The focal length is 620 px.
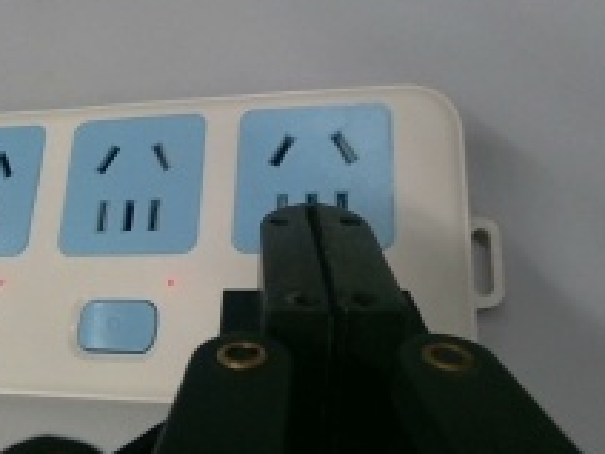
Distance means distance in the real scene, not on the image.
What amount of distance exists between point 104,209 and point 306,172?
0.158 feet

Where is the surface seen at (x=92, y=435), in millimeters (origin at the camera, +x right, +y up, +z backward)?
(-54, -53, -154)

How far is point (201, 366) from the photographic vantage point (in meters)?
0.070

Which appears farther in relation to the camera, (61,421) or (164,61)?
(164,61)

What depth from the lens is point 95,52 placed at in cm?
19.0

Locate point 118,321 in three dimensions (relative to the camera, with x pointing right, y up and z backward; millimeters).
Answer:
(-40, -21, -133)

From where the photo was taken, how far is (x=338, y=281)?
81 mm

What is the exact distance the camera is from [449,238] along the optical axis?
0.130 metres

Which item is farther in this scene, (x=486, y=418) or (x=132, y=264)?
(x=132, y=264)

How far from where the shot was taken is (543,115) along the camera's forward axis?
163 mm

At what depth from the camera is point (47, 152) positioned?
0.484ft

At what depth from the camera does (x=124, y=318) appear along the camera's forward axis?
13.2cm

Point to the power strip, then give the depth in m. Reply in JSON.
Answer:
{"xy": [126, 241], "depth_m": 0.138}

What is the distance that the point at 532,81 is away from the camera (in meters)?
0.165

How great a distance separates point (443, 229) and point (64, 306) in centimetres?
8.4

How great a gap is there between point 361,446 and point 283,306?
0.021 m

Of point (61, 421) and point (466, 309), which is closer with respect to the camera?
point (466, 309)
